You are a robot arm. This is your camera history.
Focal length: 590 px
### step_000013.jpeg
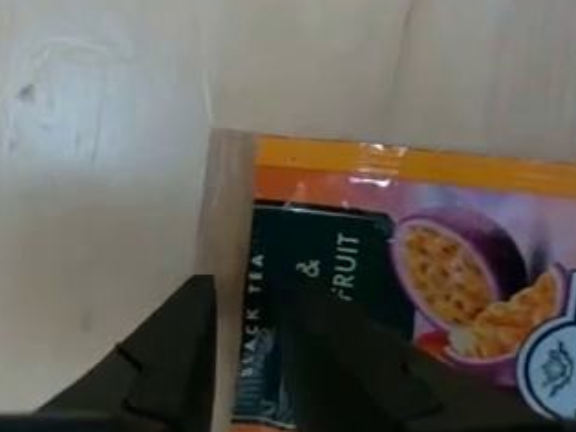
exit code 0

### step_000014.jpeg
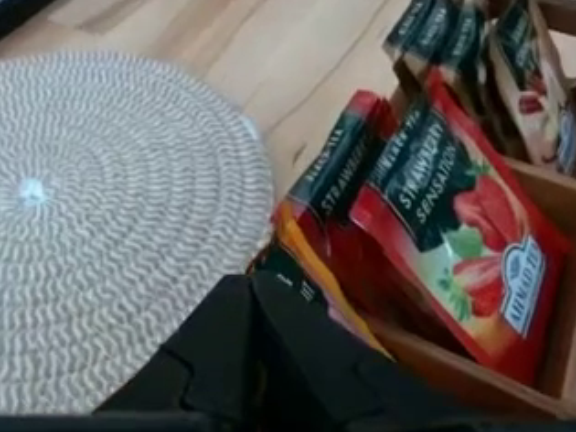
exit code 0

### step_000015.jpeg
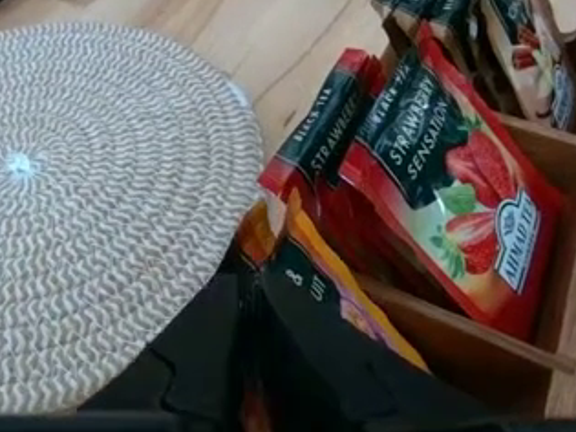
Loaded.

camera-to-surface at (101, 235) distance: 206 millimeters
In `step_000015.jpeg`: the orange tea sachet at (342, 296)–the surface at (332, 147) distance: 46 millimeters
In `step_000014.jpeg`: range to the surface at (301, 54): 314 millimeters
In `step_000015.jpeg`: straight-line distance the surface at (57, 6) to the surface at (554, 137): 252 millimeters
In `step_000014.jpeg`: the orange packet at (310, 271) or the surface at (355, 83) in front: The orange packet at (310, 271)
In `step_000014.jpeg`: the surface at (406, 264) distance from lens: 151 millimeters
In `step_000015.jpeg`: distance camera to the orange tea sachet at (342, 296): 135 millimeters
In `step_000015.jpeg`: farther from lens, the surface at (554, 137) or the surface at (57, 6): The surface at (57, 6)
